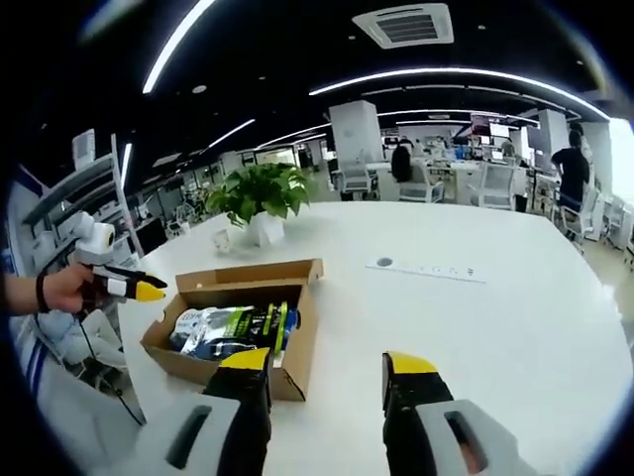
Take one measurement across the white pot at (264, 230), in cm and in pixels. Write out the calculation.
True size ≈ 13.8 cm
Edges: (249, 235), (283, 221)
Size in pixels = √((283 − 249)² + (235 − 221)²) = 37 px
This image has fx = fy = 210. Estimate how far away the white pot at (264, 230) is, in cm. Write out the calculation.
Depth = focal length × true size / size in pixels = 210 × 13.8 / 37 = 78.3 cm
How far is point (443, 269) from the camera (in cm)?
42.7
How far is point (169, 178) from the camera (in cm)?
467.5
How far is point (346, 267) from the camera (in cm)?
51.7
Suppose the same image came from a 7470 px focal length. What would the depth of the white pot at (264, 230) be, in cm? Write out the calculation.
Depth = focal length × true size / size in pixels = 7470 × 13.8 / 37 = 2786.1 cm
